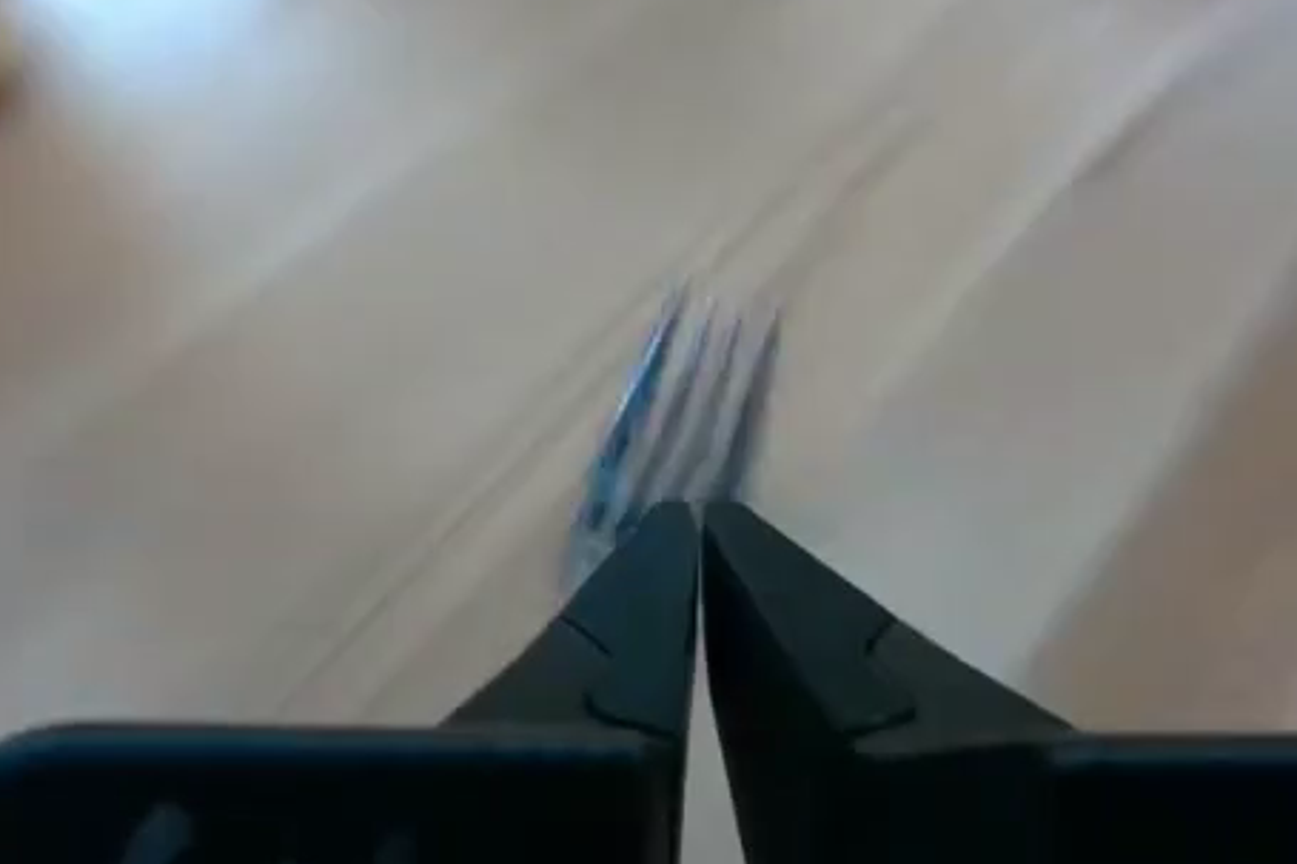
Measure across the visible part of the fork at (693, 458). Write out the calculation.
Real span ≈ 2.4 cm
Edge pixels: (607, 431), (746, 475)
Apparent span = √((746 − 607)² + (475 − 431)²) = 146 px
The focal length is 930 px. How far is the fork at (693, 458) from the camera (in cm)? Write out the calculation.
Depth = focal length × real span ÷ apparent span = 930 × 2.4 ÷ 146 = 15.3 cm
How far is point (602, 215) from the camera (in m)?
0.17
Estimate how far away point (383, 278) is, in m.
0.16
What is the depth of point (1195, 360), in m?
0.17
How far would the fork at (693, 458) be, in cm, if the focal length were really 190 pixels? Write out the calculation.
Depth = focal length × real span ÷ apparent span = 190 × 2.4 ÷ 146 = 3.1 cm
